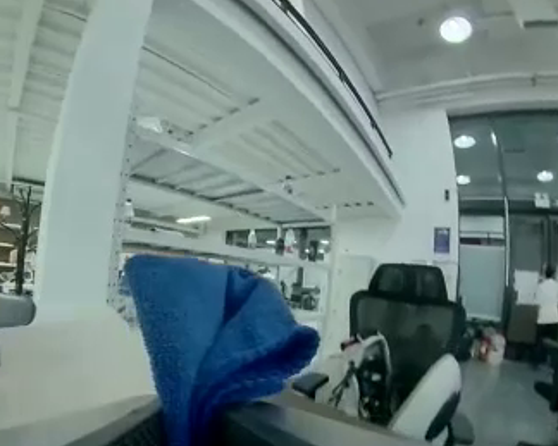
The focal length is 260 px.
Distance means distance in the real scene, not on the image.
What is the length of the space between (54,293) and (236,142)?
9.613 feet

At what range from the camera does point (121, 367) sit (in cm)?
22.2

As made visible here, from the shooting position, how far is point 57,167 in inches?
22.98

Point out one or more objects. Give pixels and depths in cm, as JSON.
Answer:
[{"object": "cloth", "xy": [212, 341], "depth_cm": 8.7}]

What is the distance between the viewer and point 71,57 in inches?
59.02

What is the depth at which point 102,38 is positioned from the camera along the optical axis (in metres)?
0.727

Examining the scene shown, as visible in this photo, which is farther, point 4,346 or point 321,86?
point 321,86

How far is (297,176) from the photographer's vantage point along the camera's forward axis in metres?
4.276

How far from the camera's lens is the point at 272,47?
169.0cm

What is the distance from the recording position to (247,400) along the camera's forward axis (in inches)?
3.39

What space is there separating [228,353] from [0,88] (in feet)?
10.279

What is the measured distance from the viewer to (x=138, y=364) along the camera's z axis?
0.239 metres

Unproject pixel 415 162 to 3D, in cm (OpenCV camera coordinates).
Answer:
(269.5, -119.6, 521.1)

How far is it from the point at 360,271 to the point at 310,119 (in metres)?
3.560

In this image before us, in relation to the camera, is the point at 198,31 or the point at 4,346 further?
the point at 198,31

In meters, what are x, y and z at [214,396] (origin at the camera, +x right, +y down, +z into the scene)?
(-0.020, 0.063, 0.079)

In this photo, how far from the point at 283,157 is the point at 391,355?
9.867 feet

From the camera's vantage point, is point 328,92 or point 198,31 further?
point 328,92
